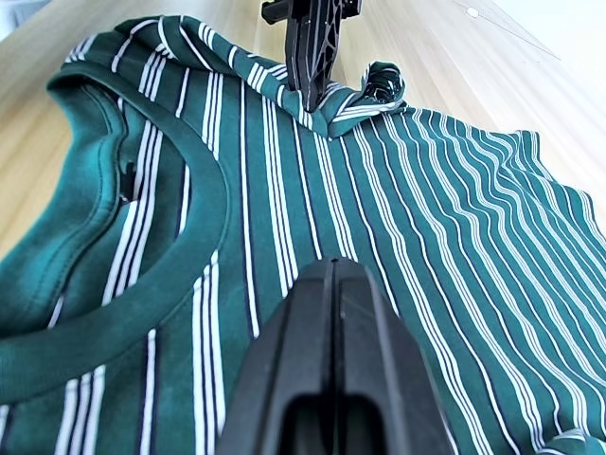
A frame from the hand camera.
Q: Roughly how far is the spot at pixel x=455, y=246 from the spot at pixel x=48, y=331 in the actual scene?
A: 23 centimeters.
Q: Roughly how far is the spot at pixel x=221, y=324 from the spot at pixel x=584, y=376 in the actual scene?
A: 22 centimeters.
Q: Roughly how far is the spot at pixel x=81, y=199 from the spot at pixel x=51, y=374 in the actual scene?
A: 8 centimeters.
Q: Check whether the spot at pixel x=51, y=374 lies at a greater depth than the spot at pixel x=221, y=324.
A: No.
